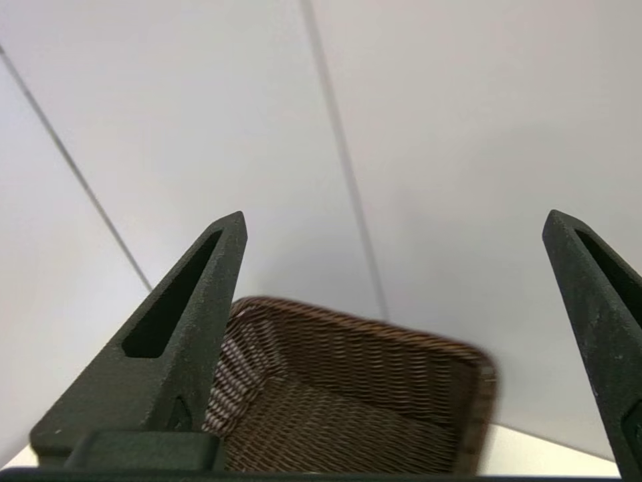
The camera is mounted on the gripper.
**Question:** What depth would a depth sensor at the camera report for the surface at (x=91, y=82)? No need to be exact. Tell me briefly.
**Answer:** Maybe 17 inches.

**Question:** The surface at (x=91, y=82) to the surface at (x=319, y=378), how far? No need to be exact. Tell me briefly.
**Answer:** Best guess: 15 inches.

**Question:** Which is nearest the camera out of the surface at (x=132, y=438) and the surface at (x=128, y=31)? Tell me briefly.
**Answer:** Looks like the surface at (x=132, y=438).

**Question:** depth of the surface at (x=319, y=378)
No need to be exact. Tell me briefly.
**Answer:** That's 19 inches.

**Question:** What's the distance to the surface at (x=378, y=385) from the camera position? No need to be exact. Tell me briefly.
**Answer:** Approximately 17 inches.

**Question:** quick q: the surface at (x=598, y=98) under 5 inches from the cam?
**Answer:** No.

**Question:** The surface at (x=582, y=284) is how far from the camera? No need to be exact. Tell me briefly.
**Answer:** 4 inches from the camera.

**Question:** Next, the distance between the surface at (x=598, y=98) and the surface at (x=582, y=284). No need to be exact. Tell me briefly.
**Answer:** They're about 6 inches apart.

